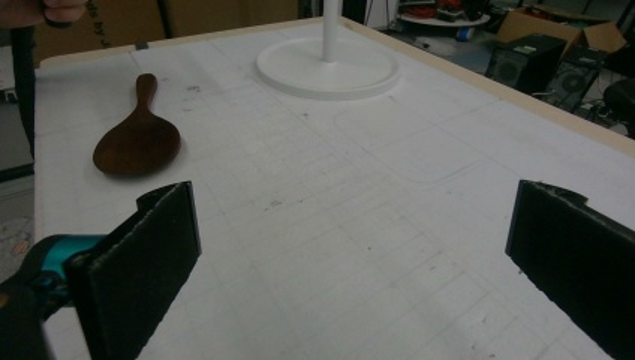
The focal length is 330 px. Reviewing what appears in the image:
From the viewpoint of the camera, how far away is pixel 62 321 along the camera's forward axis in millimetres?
184

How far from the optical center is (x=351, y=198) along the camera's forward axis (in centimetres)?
26.6

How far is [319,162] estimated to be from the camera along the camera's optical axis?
0.301m

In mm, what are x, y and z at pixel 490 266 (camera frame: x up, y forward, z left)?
(-58, 218, -117)

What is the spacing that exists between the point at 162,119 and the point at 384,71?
286 mm

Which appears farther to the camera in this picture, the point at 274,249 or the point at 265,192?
the point at 265,192

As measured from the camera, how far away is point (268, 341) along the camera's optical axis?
7.03 inches

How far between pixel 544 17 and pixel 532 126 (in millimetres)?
2366

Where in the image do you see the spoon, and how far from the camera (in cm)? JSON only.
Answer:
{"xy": [138, 138], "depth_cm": 30.7}

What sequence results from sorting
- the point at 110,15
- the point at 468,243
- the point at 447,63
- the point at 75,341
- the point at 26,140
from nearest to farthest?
the point at 75,341 → the point at 468,243 → the point at 447,63 → the point at 26,140 → the point at 110,15

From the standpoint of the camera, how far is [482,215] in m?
0.255

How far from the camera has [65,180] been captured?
0.276 m

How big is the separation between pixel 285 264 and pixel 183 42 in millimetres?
523

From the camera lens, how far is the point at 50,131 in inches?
13.04

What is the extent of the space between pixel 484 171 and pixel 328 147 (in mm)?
146

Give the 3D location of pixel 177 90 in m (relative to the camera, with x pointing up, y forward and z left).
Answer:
(0.113, 0.407, 0.175)

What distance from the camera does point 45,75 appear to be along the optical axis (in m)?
0.429

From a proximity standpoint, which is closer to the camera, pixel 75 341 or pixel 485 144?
pixel 75 341
